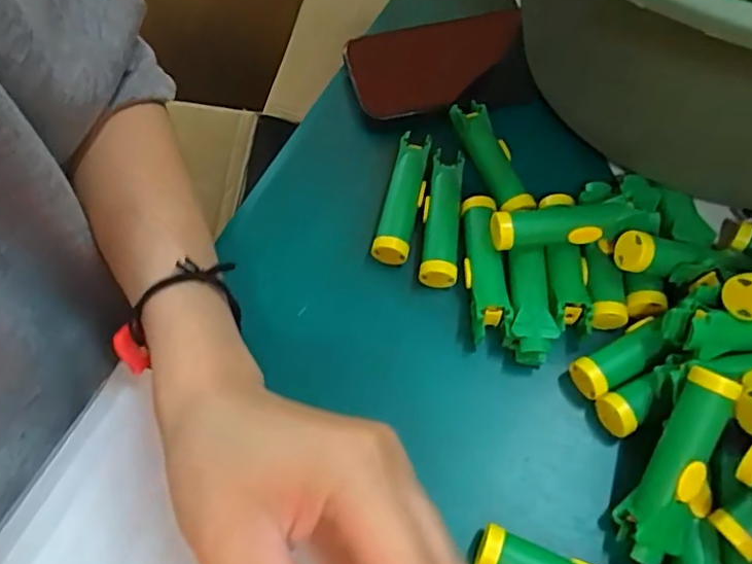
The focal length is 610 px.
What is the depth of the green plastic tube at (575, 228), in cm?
31.1
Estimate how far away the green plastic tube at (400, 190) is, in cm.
34.2
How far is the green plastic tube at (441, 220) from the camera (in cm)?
33.4
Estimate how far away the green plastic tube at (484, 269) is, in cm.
31.5
